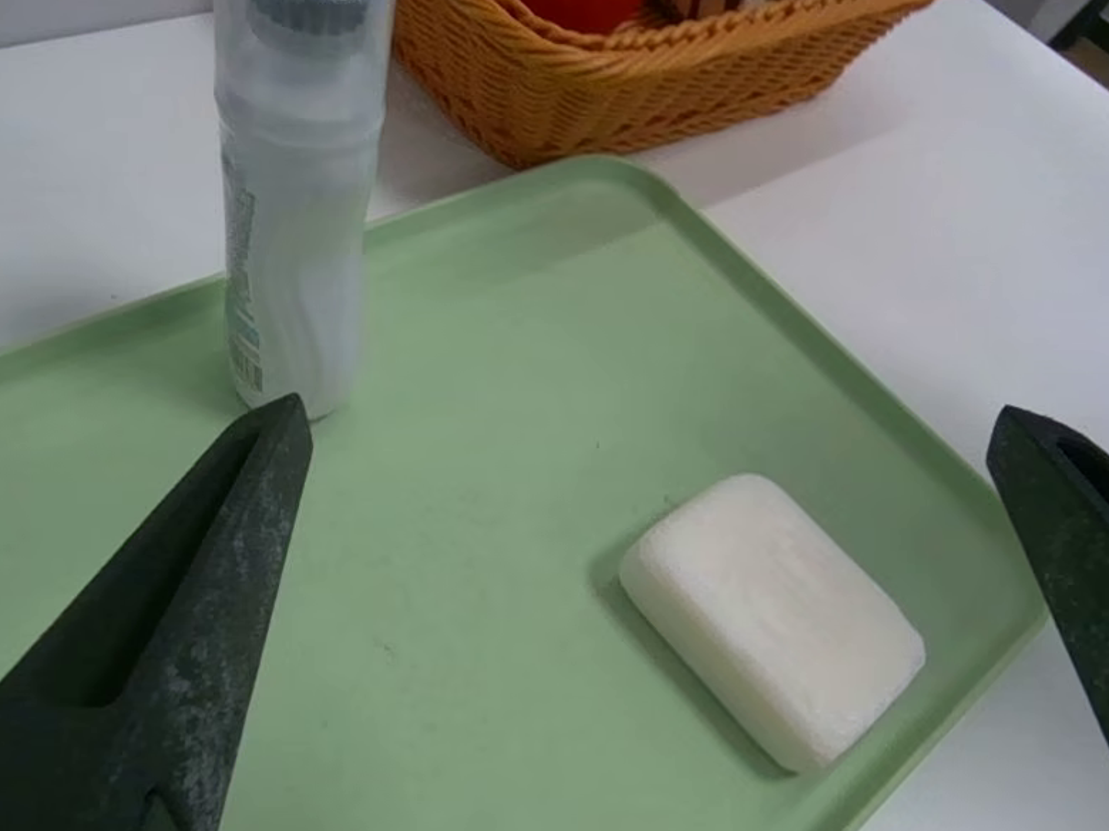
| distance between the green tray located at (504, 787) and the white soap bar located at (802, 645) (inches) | 3.8 |
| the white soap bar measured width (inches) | 3.3 |
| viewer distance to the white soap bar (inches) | 10.7 |
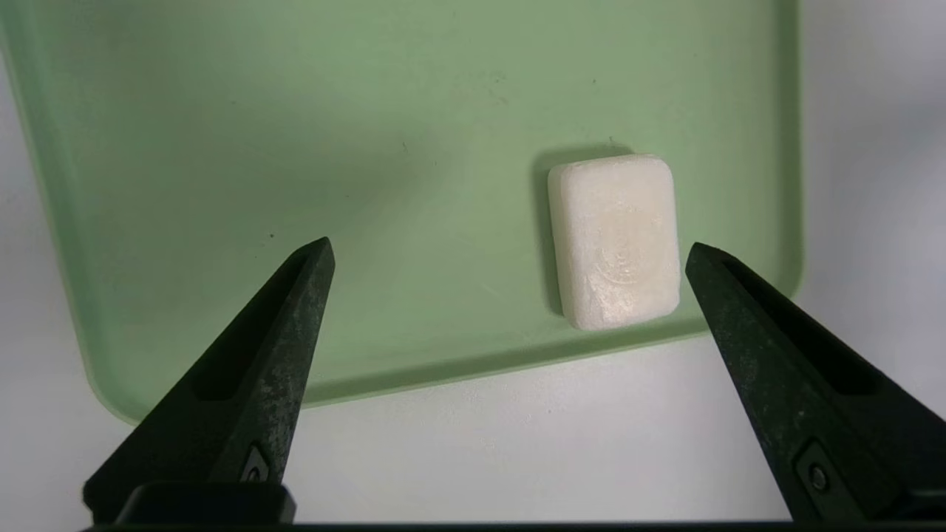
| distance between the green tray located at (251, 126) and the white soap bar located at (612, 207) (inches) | 7.0 |
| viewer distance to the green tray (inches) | 8.9 |
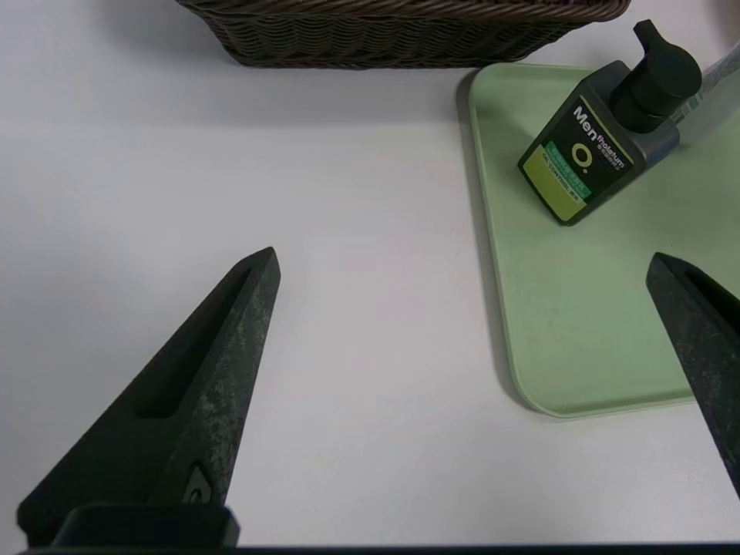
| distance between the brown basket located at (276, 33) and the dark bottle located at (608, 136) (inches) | 8.3 |
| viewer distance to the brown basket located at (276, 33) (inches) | 12.1 |
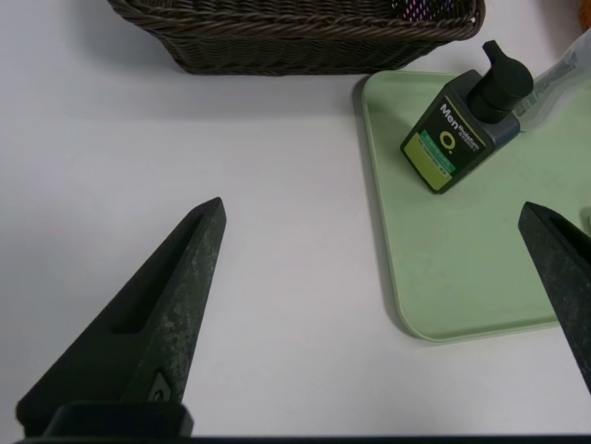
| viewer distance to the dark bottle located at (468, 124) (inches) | 11.7 |
